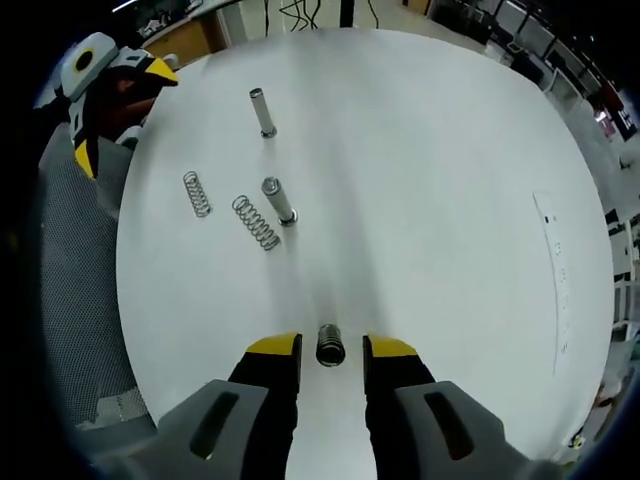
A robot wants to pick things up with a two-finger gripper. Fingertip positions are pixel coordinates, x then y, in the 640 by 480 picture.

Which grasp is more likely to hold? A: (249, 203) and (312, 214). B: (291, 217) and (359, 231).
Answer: A

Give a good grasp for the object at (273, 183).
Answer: [[253, 207], [309, 202]]

